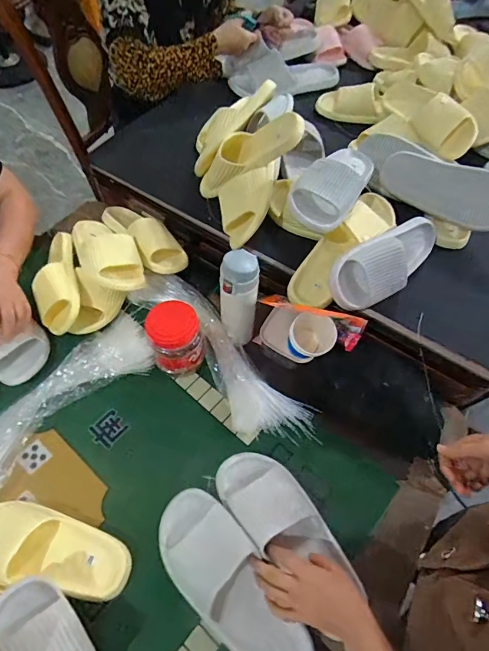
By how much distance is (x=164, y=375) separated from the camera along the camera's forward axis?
76.6cm

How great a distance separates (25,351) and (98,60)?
110.7 centimetres

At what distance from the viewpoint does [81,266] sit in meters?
0.790

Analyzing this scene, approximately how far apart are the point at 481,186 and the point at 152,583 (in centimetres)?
88.2

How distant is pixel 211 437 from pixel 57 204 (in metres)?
2.050

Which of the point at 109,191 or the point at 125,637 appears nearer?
the point at 125,637

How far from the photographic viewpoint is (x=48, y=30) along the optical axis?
1.240 meters

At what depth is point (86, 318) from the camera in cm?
80.4

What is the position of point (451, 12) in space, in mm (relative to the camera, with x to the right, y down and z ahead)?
(640, -969, 1238)

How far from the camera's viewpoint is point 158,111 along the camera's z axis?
111.3 cm

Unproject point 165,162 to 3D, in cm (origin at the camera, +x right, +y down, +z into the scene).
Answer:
(-24.9, -51.3, 125.8)

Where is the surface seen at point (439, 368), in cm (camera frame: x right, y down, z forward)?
(35.2, 7.8, 72.2)

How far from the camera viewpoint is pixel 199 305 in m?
0.803

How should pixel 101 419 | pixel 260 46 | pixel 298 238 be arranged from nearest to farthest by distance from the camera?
pixel 101 419 → pixel 298 238 → pixel 260 46

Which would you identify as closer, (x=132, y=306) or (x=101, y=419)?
(x=101, y=419)

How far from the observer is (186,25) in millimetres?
1132

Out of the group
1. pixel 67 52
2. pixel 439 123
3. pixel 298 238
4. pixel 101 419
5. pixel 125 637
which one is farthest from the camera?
pixel 67 52

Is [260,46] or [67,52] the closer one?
[260,46]

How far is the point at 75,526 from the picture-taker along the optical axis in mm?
615

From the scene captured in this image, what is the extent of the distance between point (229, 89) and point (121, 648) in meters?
1.181

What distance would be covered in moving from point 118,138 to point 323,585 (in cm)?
121.6

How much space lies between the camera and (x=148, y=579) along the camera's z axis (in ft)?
1.958

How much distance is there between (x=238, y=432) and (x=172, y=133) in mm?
904
